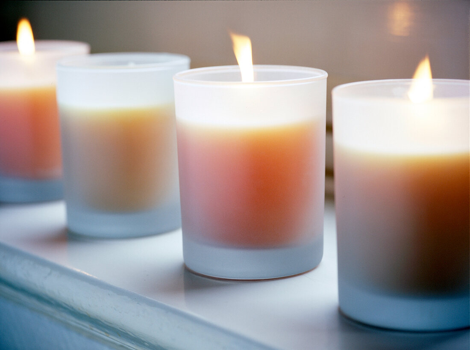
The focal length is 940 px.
Which measures more along its longest side: the lit candle at pixel column 251, row 169 or the candle holder base at pixel column 251, row 259?
=> the lit candle
How wide should I open the fingers to get around the candle flame at pixel column 243, row 56? Report lengths in millimeters. Roughly is fine.
=> 7 mm
is the lit candle at pixel column 251, row 169 thinner than 90 mm across
Reply YES or NO.
=> YES
Give me the direct distance from the lit candle at pixel column 251, row 169 to the candle holder base at pixel column 251, row 259. Report lengths in millimeters. Roughly is fine.
=> 43 mm
depth from camera for the lit candle at pixel column 251, row 169
Report lengths in millimeters. Roughly is fine.
=> 425 mm
The candle flame at pixel column 243, row 56 length? Report lengths in millimeters. Roughly is fine.
=> 23 mm
What is the real-world size of the glass rim at pixel column 256, row 67 at its longest? Report lengths in millimeters. Roughly is fine.
=> 74 mm
Camera distance of the candle flame at pixel column 243, row 56? Report lengths in millimeters. Roughly is fine.
=> 443 mm
